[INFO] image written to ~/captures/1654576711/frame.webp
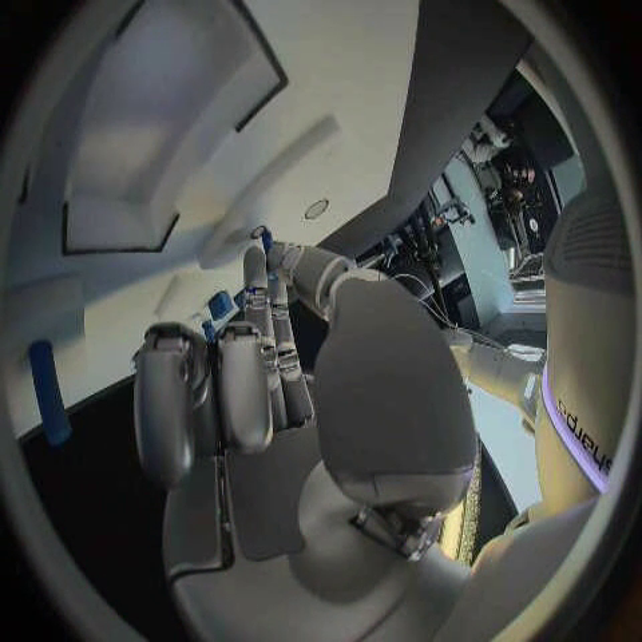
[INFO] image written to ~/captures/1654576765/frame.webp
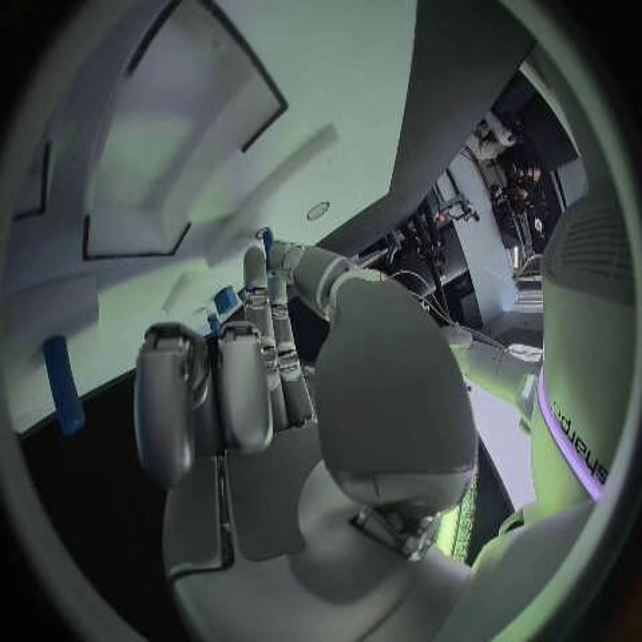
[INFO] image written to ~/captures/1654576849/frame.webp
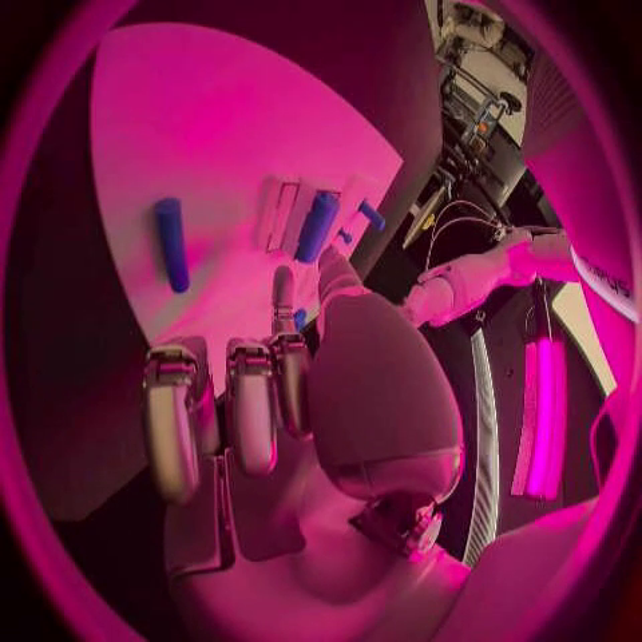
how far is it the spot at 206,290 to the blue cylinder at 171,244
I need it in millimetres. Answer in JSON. {"result_mm": 65}
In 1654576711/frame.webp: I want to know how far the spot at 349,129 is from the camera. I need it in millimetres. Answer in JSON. {"result_mm": 80}
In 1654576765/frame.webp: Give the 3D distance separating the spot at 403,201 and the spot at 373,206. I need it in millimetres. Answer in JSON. {"result_mm": 112}
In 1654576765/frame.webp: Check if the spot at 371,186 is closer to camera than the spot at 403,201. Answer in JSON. {"result": true}
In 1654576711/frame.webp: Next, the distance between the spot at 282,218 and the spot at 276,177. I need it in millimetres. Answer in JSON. {"result_mm": 41}
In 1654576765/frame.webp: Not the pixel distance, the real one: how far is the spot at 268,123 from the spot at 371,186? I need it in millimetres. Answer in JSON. {"result_mm": 163}
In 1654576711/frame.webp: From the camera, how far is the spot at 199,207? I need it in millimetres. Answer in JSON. {"result_mm": 70}
